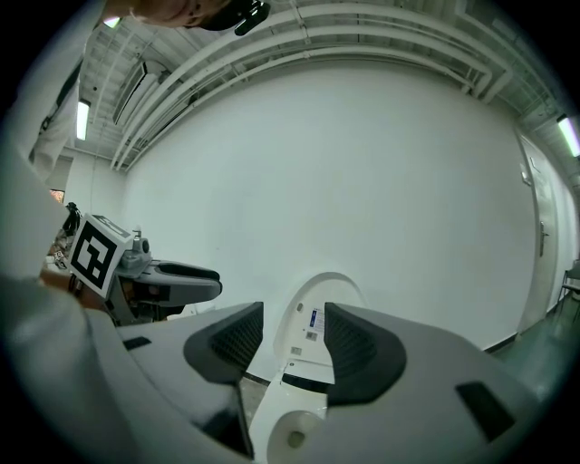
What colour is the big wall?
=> The big wall is white.
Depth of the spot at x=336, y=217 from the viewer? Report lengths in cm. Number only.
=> 63.2
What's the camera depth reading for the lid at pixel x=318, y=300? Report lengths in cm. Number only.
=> 57.4
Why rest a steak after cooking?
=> Resting lets the juices settle so that less liquid runs out when the steak is cut.
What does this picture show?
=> A wide-angle gripper view shows a white toilet with its lid raised in front of a plain wall, with a second gripper off to the left.
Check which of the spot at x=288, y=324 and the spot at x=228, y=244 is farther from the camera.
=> spot at x=228, y=244
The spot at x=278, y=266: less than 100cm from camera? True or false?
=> true
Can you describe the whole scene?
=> A gripper with dark ridged fingertips points towards a white toilet standing by a large blank wall. Another gripper carrying a black-and-white marker cube is on the left, and part of a person's face shows at the top. Pipes run along the ceiling, and there is a door on the right.
